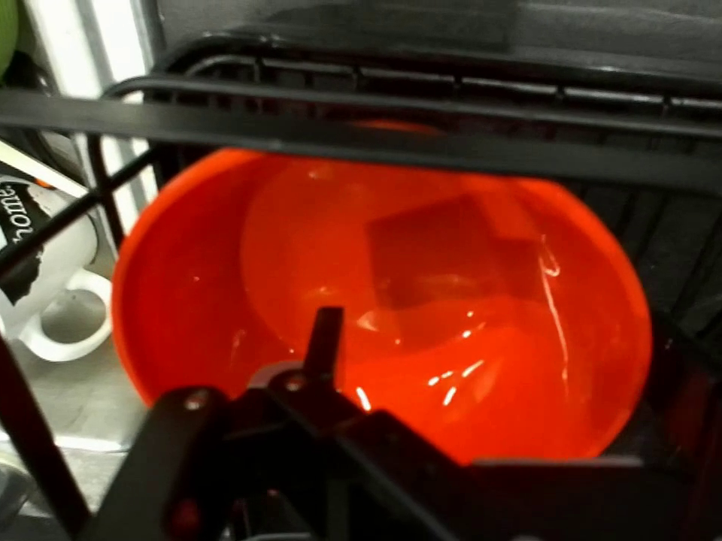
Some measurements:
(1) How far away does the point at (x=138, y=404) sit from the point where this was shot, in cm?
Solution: 37.6 cm
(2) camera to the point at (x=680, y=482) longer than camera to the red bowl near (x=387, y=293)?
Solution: No
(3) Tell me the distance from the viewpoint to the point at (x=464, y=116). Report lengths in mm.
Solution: 124 mm
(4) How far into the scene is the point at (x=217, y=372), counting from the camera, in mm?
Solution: 180 mm
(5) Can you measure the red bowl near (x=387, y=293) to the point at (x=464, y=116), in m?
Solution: 0.081 m
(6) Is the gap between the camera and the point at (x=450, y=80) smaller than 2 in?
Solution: No
